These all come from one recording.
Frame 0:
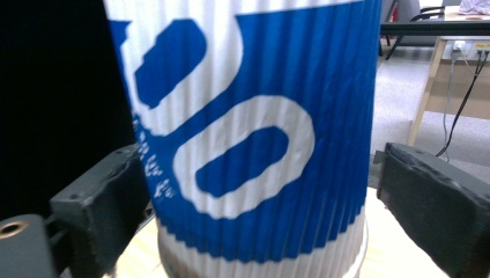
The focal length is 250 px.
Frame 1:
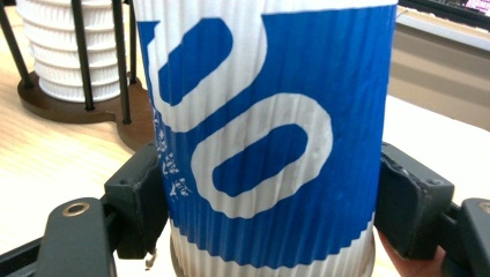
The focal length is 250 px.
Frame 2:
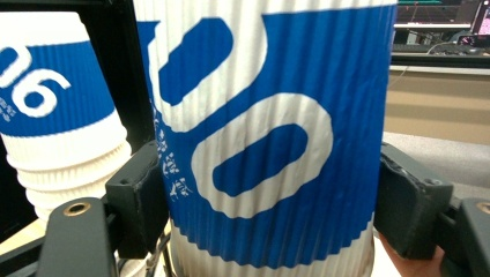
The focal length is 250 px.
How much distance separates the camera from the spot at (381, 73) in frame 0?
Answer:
About 2.760 meters
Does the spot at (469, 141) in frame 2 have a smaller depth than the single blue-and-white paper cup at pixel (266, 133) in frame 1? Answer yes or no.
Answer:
No
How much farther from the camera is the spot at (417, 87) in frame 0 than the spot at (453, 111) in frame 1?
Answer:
0.961 meters
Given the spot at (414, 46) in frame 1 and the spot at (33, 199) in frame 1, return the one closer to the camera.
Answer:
The spot at (33, 199) in frame 1
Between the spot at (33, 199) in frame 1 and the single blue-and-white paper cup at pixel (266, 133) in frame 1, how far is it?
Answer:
About 0.182 meters
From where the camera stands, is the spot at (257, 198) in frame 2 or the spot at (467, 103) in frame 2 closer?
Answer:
The spot at (257, 198) in frame 2
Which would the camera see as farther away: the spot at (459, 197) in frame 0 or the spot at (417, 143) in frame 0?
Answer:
The spot at (417, 143) in frame 0
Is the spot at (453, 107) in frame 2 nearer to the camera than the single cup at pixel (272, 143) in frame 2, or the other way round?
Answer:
The single cup at pixel (272, 143) in frame 2
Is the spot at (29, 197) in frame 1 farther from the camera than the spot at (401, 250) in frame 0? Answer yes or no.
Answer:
No
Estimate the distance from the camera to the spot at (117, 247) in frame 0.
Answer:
About 0.071 meters
